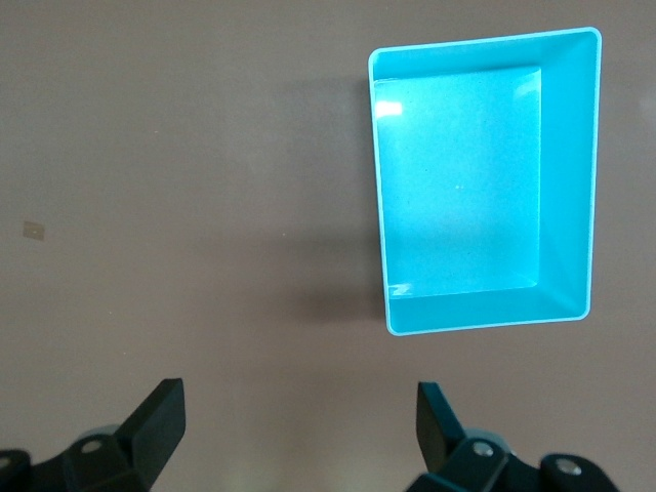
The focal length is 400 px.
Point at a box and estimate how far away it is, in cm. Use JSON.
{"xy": [568, 174], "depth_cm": 47.2}
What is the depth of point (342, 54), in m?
0.50
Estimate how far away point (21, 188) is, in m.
0.54
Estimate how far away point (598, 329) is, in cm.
57.1
